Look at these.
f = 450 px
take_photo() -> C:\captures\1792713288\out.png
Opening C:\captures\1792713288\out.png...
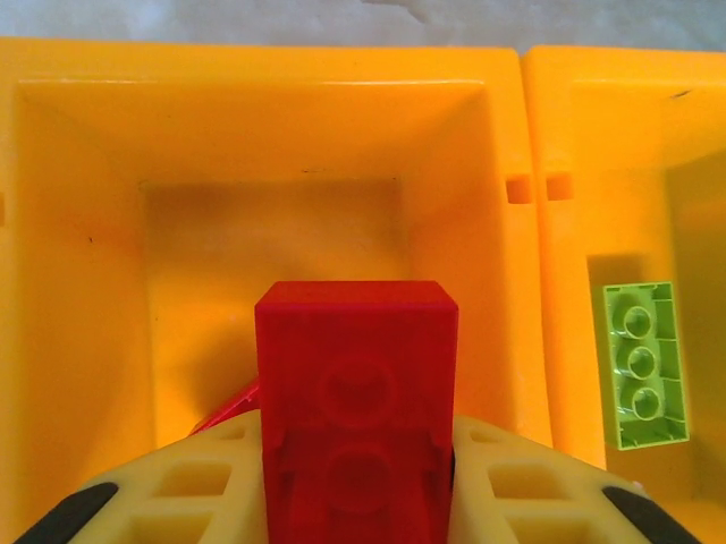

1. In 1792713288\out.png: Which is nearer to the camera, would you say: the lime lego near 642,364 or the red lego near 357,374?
the red lego
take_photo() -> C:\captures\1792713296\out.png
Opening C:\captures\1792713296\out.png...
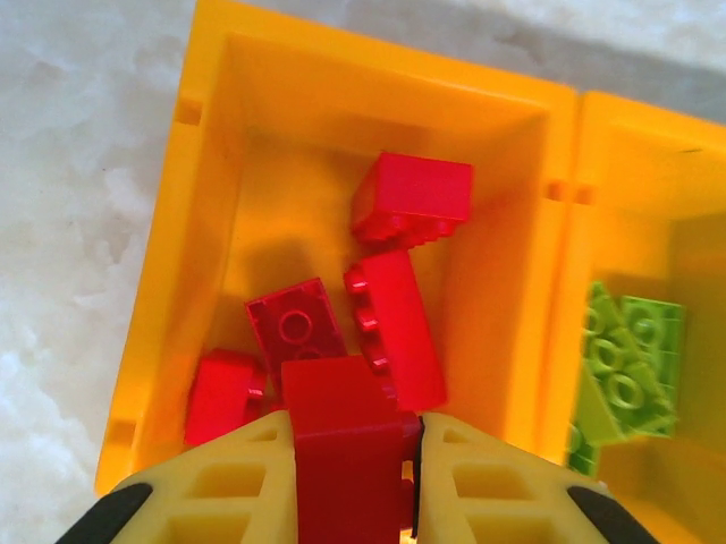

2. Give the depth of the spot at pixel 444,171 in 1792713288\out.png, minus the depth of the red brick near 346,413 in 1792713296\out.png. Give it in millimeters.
52 mm
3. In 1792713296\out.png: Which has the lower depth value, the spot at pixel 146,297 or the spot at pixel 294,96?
the spot at pixel 146,297
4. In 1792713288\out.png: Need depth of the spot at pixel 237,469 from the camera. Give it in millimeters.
68 mm
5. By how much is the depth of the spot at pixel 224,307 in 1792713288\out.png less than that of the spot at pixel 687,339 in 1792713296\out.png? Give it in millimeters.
48 mm
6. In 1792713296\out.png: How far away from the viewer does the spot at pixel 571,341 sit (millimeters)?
138 mm
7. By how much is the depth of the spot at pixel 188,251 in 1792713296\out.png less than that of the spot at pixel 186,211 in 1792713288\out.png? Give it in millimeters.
34 mm
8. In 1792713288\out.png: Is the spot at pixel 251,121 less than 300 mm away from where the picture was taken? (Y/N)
Y
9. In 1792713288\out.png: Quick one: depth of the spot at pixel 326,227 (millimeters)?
172 mm
